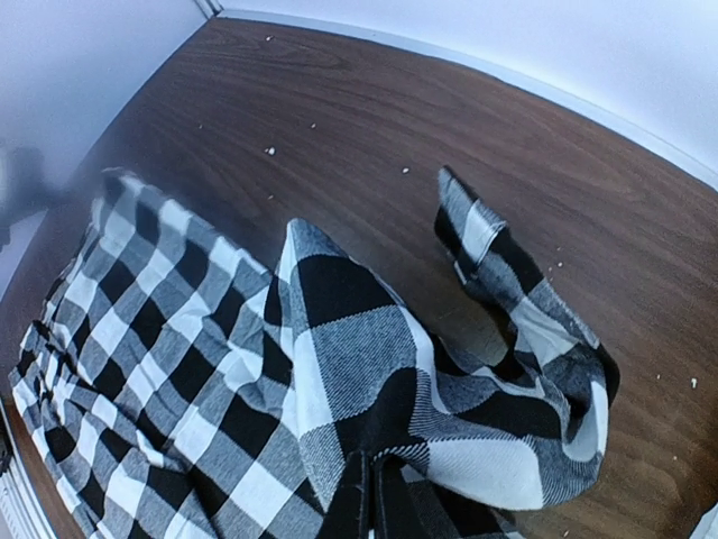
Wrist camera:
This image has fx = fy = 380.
Prompt: What's the depth to pixel <440, 70>, in inches? Answer in a sentence.
Response: The depth is 13.3 inches.

Prompt: What's the as-the-crow-flies distance from pixel <74, 466> to pixel <499, 62>, in inches? Tell me briefly.
Response: Straight line: 23.8 inches.

Prompt: Tell me how far into the scene pixel <166, 344> sits, measured from the camera. (Unit: inches) Tell me briefly.
Response: 12.1 inches from the camera.

Prompt: From this vantage point, how far off is pixel <549, 27>, in inches? Answer in a sentence.
Response: That's 10.2 inches.

Prompt: Depth of pixel <678, 118> from the viewer, in inches? Answer in a sentence.
Response: I'd estimate 9.2 inches.

Prompt: Pixel <395, 152>: more than 28 inches from the lens or not?
Response: No

Prompt: How far back from the lens is pixel <499, 62>, in inches? Answer in a sentence.
Response: The depth is 13.0 inches.

